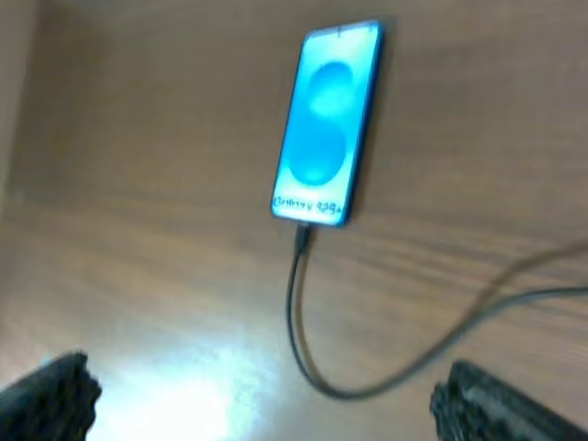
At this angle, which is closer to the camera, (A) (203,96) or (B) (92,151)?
(A) (203,96)

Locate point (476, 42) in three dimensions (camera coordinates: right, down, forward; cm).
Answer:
(12.2, -12.0, 28.9)

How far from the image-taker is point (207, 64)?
0.457 metres

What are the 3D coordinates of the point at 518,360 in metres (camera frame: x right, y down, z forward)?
(0.130, 0.081, 0.248)

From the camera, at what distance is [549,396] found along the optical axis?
0.776ft

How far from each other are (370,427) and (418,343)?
70mm

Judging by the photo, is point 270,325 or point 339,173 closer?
point 339,173

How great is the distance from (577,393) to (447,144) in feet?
0.535

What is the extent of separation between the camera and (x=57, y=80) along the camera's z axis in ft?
2.278

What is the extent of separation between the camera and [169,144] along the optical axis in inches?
18.75

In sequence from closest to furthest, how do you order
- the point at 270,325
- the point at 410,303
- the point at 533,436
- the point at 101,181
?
the point at 533,436 < the point at 410,303 < the point at 270,325 < the point at 101,181

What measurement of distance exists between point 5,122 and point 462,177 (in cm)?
83.0

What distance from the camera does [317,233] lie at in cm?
34.1

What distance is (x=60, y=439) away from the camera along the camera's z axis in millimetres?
78

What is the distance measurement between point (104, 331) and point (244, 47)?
0.372 m

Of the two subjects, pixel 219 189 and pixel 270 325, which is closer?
pixel 270 325

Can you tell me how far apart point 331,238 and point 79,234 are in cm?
41.0

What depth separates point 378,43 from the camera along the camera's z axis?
0.324 meters

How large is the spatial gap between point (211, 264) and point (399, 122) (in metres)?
0.218

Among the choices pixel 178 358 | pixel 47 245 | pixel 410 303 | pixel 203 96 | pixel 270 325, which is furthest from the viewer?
pixel 47 245

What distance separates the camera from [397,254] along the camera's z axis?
30.0cm

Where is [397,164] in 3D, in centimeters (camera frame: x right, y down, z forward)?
(7.5, -4.0, 31.0)

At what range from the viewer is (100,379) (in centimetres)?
49.3
